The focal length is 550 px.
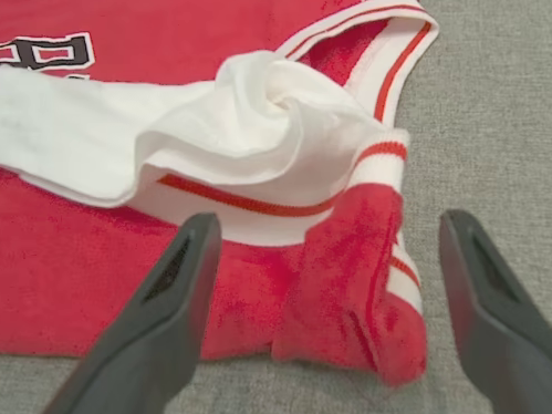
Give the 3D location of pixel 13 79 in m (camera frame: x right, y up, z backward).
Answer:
(-0.083, 0.040, -0.174)

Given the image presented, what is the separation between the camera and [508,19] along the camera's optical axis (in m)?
0.227

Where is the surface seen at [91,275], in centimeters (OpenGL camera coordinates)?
(-5.2, -1.9, -16.2)

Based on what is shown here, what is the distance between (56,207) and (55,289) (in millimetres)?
25

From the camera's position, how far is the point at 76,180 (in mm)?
159

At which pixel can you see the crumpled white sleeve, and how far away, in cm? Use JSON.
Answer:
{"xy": [208, 140], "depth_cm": 13.2}

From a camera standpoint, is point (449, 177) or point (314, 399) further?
point (449, 177)

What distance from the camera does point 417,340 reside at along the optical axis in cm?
12.9

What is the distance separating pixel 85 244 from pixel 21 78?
5.7 cm

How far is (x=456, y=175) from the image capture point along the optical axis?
17.9 cm

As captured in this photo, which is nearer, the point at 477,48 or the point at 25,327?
the point at 25,327

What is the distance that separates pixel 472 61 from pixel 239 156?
13.0 centimetres

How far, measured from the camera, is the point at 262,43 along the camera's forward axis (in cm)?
22.1

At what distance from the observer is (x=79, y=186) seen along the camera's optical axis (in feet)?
0.520

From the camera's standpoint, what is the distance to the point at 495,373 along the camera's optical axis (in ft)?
0.259

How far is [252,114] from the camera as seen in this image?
0.435 ft

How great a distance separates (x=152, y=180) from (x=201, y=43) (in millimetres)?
104
